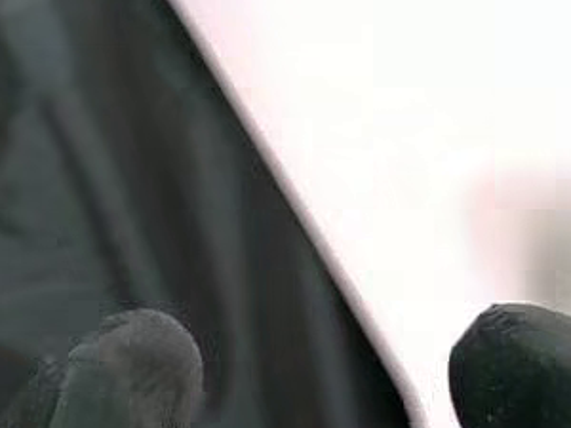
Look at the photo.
Of the two, the spot at (x=19, y=149) and the spot at (x=98, y=282), the one nearest the camera is the spot at (x=98, y=282).
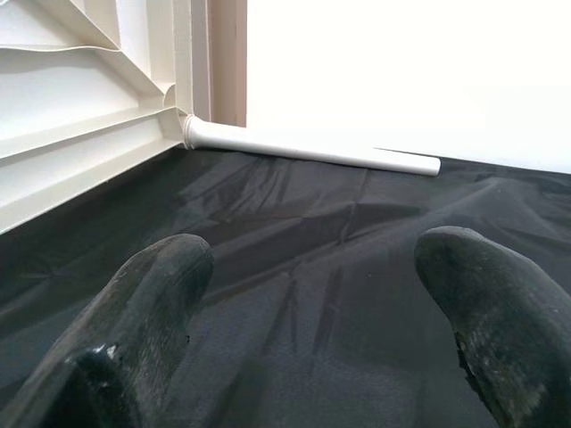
Of the two, the spot at (x=71, y=55) and the spot at (x=70, y=283), the one nearest the camera is the spot at (x=70, y=283).
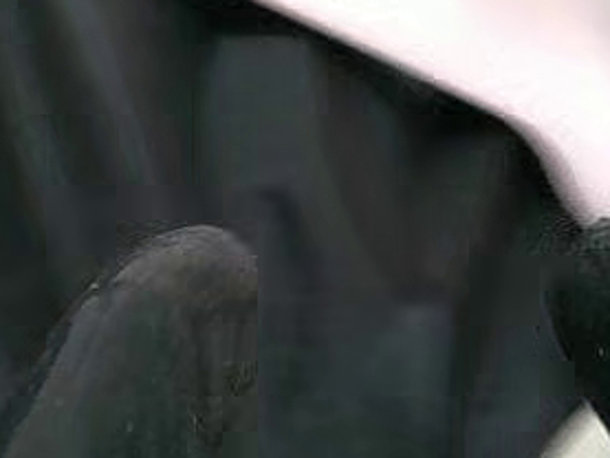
Of the two, the spot at (x=379, y=337) and the spot at (x=602, y=227), the one nearest the camera is the spot at (x=602, y=227).
